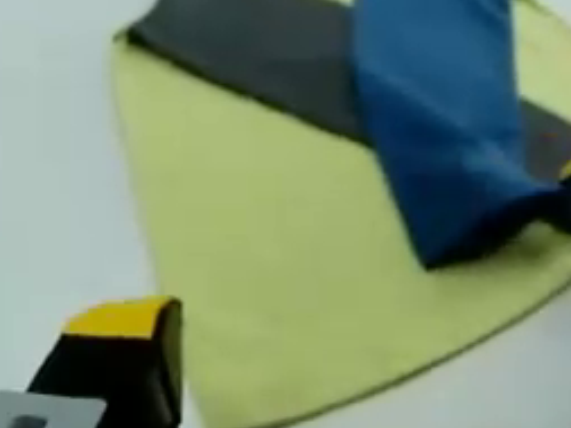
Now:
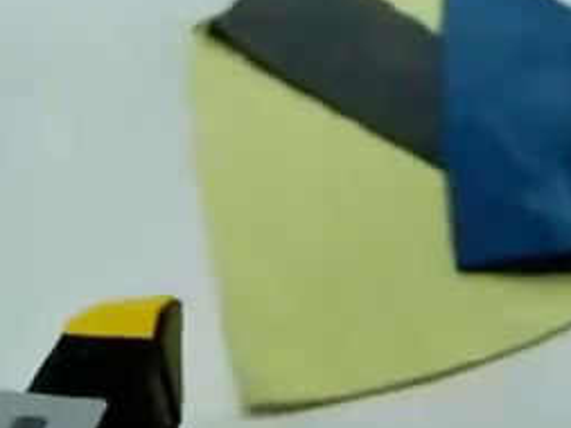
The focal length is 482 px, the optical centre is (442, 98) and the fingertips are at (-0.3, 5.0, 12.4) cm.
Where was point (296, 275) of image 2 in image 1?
[246, 287]
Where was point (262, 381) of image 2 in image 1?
[227, 406]
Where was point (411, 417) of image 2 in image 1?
[386, 424]
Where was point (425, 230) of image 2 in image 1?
[374, 223]
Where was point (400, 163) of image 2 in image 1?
[342, 154]
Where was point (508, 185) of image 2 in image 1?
[451, 168]
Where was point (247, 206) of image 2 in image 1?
[186, 217]
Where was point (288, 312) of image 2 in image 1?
[242, 328]
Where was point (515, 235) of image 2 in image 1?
[467, 216]
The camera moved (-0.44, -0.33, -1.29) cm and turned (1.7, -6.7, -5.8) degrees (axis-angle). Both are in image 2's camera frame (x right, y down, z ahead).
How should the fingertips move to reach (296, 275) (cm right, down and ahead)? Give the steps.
Match in image 1: (246, 287)
Lens distortion: too large to triangulate
Depth ≈ 19.5 cm
Right of the camera ≈ -6.4 cm
Down from the camera ≈ 7.8 cm
From the fingertips = (right, down, depth) − fingertips = (-6.4, 7.8, 19.5) − (-0.3, 5.0, 12.4) = (-6.1, 2.8, 7.1) cm
Would the fingertips close on that exact spot? no
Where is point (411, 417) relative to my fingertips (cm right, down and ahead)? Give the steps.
Match in image 1: (386, 424)
Lens distortion: too large to triangulate
Depth ≈ 16.0 cm
Right of the camera ≈ -1.2 cm
Down from the camera ≈ 12.7 cm
From the fingertips = (right, down, depth) − fingertips = (-1.2, 12.7, 16.0) − (-0.3, 5.0, 12.4) = (-0.9, 7.7, 3.6) cm
Would the fingertips close on that exact spot? no
